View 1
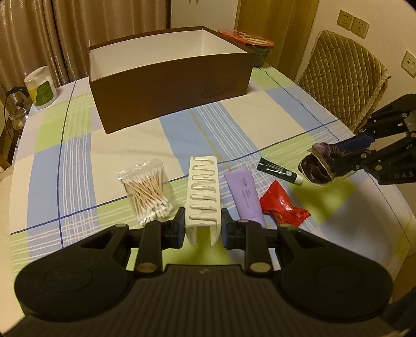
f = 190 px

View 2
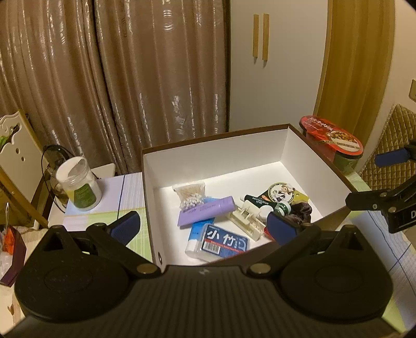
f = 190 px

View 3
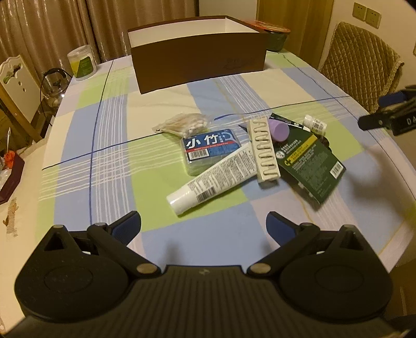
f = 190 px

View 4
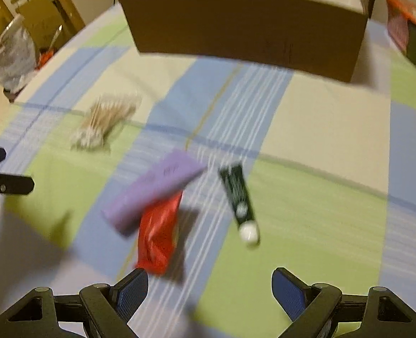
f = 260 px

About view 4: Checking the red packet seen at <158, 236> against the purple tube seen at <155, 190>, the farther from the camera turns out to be the purple tube.
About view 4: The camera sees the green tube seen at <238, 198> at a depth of 23 cm.
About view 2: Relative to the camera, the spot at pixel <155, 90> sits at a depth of 120 cm.
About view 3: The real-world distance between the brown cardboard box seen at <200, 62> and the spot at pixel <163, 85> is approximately 10 cm.
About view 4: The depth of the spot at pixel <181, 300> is 20 cm.
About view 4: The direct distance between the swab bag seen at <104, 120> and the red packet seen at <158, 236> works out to 19 cm.
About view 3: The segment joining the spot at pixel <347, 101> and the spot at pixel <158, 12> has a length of 138 cm.
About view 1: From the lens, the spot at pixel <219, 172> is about 31 cm away.
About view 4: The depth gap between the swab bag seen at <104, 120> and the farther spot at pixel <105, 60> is 11 cm.
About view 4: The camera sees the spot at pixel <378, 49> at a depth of 37 cm.
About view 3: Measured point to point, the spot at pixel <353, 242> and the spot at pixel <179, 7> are 160 cm apart.
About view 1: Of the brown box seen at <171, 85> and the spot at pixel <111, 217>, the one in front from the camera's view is the spot at pixel <111, 217>.
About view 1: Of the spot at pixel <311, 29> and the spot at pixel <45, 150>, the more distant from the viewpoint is the spot at pixel <311, 29>.
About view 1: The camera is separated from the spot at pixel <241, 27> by 61 cm.
